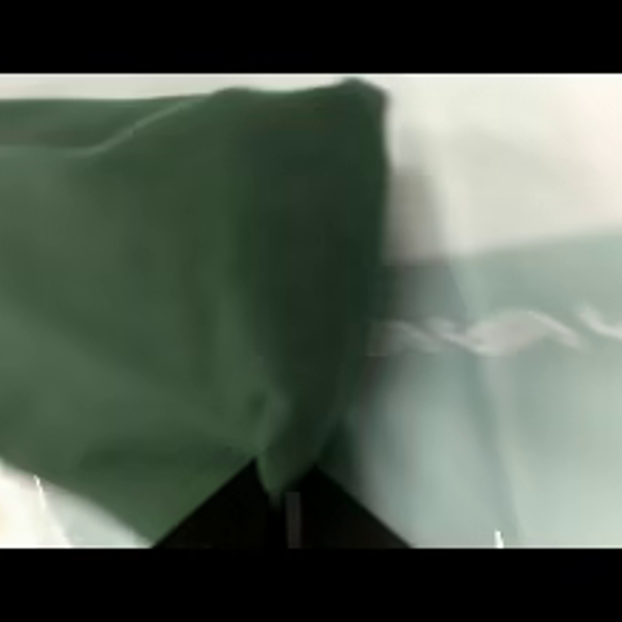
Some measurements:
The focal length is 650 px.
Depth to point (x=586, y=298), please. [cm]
14 centimeters
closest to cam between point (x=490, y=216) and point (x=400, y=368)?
point (x=490, y=216)
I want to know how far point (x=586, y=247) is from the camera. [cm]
14 centimeters
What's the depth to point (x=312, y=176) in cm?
17 centimeters
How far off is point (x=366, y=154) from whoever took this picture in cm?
17 centimeters
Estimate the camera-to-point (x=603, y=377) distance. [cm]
15 centimeters
